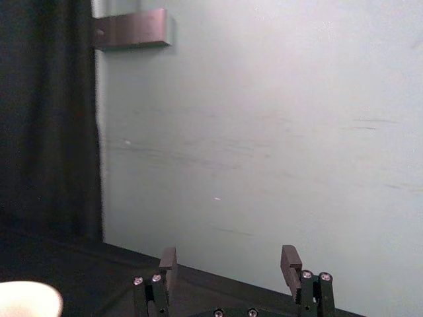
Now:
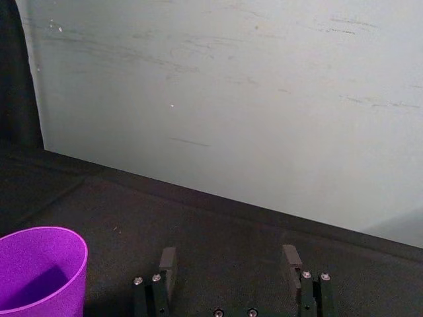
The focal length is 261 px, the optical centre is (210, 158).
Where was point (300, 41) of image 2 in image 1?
[328, 139]
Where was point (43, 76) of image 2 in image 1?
[110, 178]
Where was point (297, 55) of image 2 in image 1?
[327, 150]
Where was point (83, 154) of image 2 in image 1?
[137, 245]
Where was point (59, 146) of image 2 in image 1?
[116, 238]
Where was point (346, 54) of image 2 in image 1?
[373, 146]
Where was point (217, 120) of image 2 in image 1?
[260, 210]
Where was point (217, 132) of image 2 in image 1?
[260, 221]
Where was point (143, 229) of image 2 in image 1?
out of view
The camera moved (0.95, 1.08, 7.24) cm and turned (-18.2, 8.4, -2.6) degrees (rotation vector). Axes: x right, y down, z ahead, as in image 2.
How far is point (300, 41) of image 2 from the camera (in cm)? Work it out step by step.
Same point in image 1: (328, 139)
Lens distortion: small
With the camera's turn undone = (328, 139) rotated by (18.2, -8.4, 2.6) degrees = (294, 59)
Shift in y = 59 - 41 = 18 px
Pixels from centre = 59 - 158 = -99 px
Depth = (focal length * move down - pixels from centre * move ahead) / shift = (261 * 1.08 - (-99) * 7.24) / 18 = (281.88 - (-716.76)) / 18 = 998.64 / 18 = 55.5 cm
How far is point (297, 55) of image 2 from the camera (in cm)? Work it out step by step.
Same point in image 1: (327, 150)
Lens distortion: small
With the camera's turn undone = (327, 150) rotated by (18.2, -8.4, 2.6) degrees = (291, 71)
Shift in y = 71 - 55 = 16 px
Pixels from centre = 71 - 158 = -87 px
Depth = (focal length * move down - pixels from centre * move ahead) / shift = (261 * 1.08 - (-87) * 7.24) / 16 = (281.88 - (-629.88)) / 16 = 911.76 / 16 = 57.0 cm
